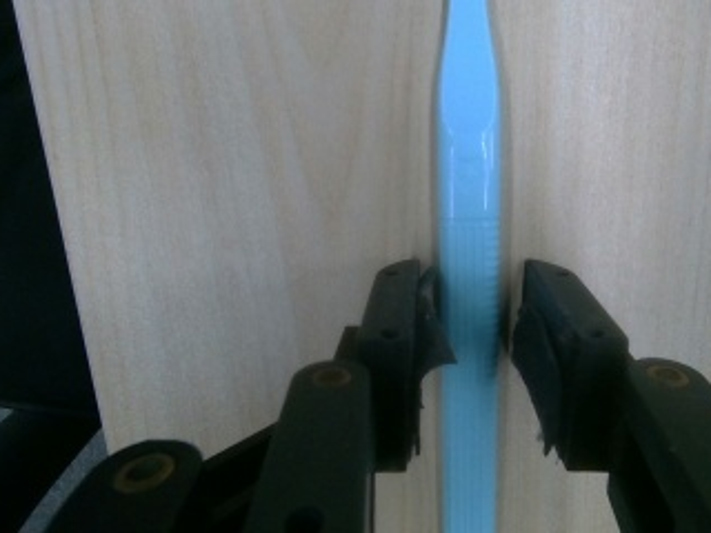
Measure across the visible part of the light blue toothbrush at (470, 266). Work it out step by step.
Physical size ≈ 1.1 cm
Edges: (441, 266), (498, 266)
Apparent size = 498 - 441 = 57 px
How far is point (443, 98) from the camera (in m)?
0.084
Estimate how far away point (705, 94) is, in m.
0.099
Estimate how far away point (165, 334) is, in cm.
11.9
